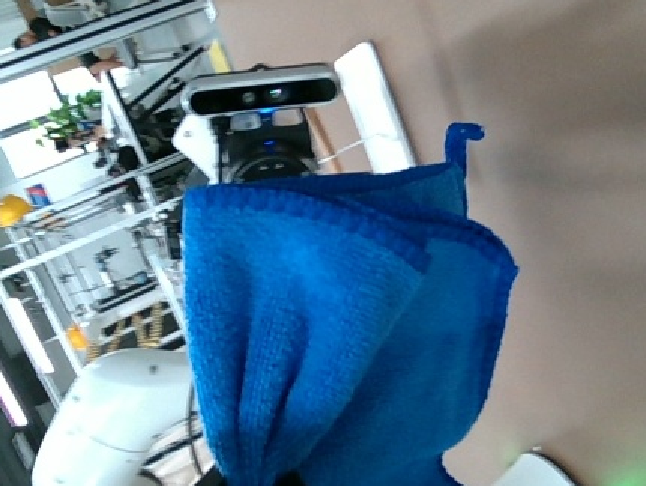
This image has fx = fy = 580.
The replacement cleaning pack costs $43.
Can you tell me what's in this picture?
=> A blue cloth hangs in front of the camera in a lab or workshop, with a silver and black camera device, metal framing, a white robot arm and a brown surface behind it.
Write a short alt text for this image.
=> A blue cloth held up in a robotics workspace.
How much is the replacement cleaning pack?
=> $43
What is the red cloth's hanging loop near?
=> The cloth is blue, not red; its loop is by its top corner.
Report the depth value at point column 603, row 385. No need to be exact.
=> approx. 604mm
Which one is closer to the lens, point column 389, row 435 or point column 113, row 26, in this image?
=> point column 389, row 435
